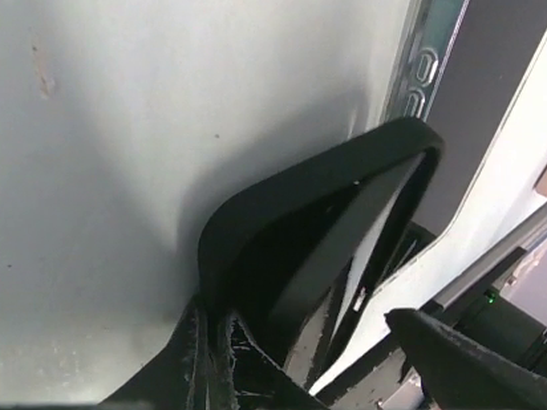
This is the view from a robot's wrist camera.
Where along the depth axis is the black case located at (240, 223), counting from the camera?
12.4 cm
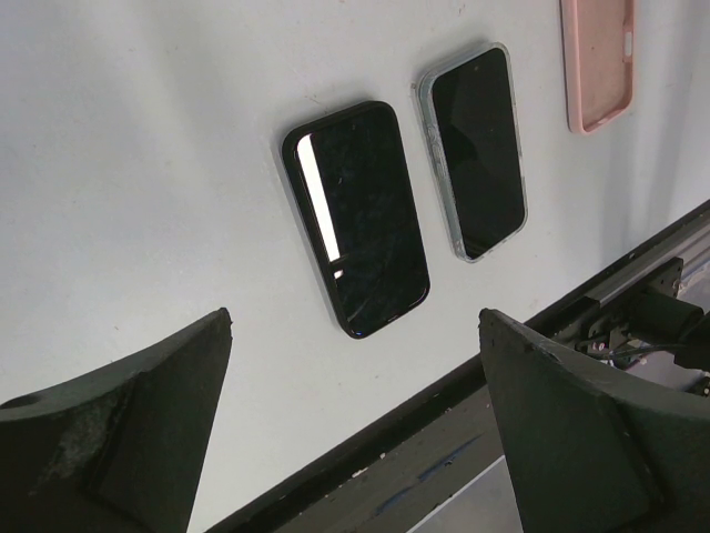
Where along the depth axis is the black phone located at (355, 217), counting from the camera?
27.6 cm
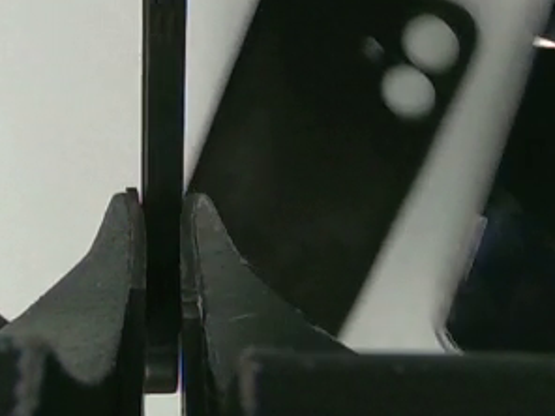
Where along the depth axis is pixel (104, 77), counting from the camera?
29.7 cm
